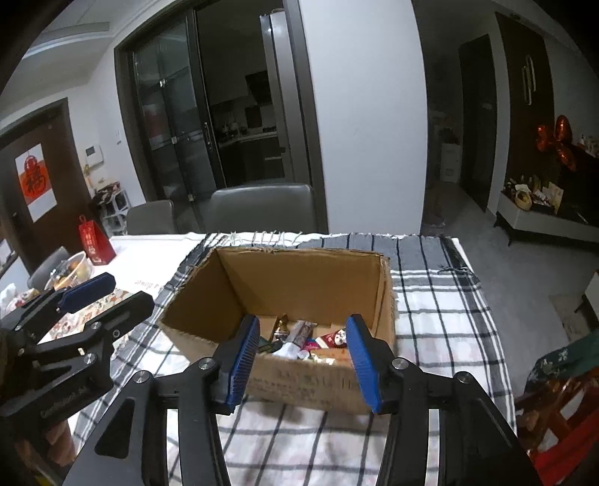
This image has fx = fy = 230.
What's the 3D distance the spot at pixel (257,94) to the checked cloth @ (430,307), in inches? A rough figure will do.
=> 145in
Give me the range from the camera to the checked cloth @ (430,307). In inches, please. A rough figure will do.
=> 14in
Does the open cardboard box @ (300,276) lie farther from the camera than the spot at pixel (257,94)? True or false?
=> false
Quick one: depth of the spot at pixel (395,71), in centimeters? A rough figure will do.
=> 80cm
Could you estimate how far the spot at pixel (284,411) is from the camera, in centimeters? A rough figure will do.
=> 26cm
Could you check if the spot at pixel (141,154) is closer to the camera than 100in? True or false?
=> true
